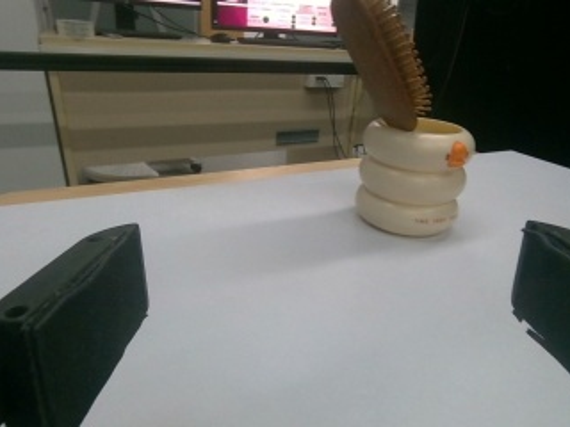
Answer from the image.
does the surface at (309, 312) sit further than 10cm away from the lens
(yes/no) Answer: yes
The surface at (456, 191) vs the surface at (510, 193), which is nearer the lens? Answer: surface at (456, 191)
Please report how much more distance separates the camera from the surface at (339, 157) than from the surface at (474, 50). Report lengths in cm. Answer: 41.7
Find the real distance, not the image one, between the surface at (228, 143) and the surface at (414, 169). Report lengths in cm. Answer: 131.4
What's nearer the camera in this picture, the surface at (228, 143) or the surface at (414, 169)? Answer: surface at (414, 169)
